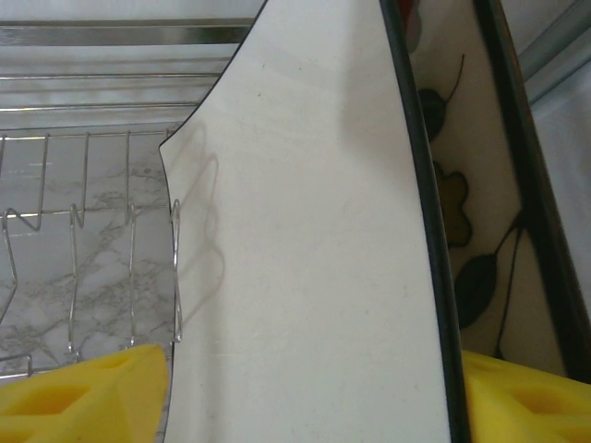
* **range to the close plate at (305, 277):** 13.9 cm
* **TCP correction for the rack at (112, 35):** Left by 11.1 cm, up by 8.5 cm
* **remaining stroke from the fingertips to the rack at (112, 35):** 16.9 cm
* **the close plate at (305, 277) left-right offset relative to the gripper:** Right by 0.3 cm
